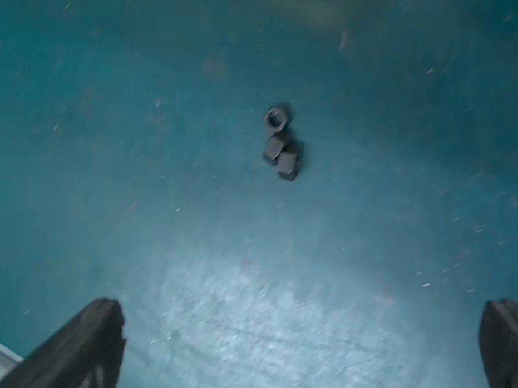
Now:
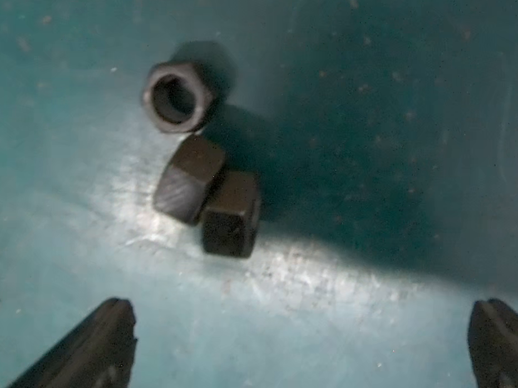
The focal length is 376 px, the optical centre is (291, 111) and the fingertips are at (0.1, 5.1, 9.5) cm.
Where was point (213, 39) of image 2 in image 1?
[289, 102]
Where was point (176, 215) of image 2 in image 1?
[266, 159]
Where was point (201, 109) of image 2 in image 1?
[283, 124]
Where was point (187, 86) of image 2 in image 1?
[279, 116]
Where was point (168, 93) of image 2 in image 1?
[271, 118]
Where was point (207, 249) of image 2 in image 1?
[278, 177]
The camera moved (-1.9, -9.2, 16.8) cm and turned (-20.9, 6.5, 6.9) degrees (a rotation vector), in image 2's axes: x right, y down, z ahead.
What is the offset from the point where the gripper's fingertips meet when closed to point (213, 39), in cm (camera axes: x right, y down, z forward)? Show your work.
Match in image 1: (289, 102)
Lens distortion: small
Without the rotation = (289, 102) rotated by (20.9, -6.5, -6.9) degrees = (234, -40)
Disparity in y = -40 - 39 = -79 px
Pixels from centre = -40 - 111 = -151 px
Depth = (focal length × move down - pixels from centre × move ahead) / disparity = (376 × (-9.2) - (-151) × 16.8) / (-79) = (-3459.2 - (-2536.8)) / (-79) = -922.4 / (-79) = 11.7 cm
Right of the camera = (x - centre x) × depth / focal length = (213 - 291) × 11.7 / 376 = -2.4 cm
Down from the camera = (y - centre y) × depth / focal length = (39 - 111) × 11.7 / 376 = -2.2 cm
From the fingertips = (right, down, depth) - fingertips = (-2.4, -2.2, 11.7) - (0.1, 5.1, 9.5) = (-2.5, -7.3, 2.2) cm
Between the fingers? no
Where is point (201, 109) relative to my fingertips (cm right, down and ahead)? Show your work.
Match in image 1: (283, 124)
Lens distortion: small
Without the rotation = (283, 124) rotated by (20.9, -6.5, -6.9) degrees = (231, -15)
Disparity in y = -15 - 109 = -124 px
Pixels from centre = -15 - 111 = -126 px
Depth = (focal length × move down - pixels from centre × move ahead) / disparity = (376 × (-9.2) - (-126) × 16.8) / (-124) = (-3459.2 - (-2116.8)) / (-124) = -1342.4 / (-124) = 10.8 cm
Right of the camera = (x - centre x) × depth / focal length = (201 - 291) × 10.8 / 376 = -2.6 cm
Down from the camera = (y - centre y) × depth / focal length = (109 - 111) × 10.8 / 376 = -0.1 cm
From the fingertips = (right, down, depth) - fingertips = (-2.6, -0.1, 10.8) - (0.1, 5.1, 9.5) = (-2.7, -5.2, 1.3) cm
Between the fingers? no
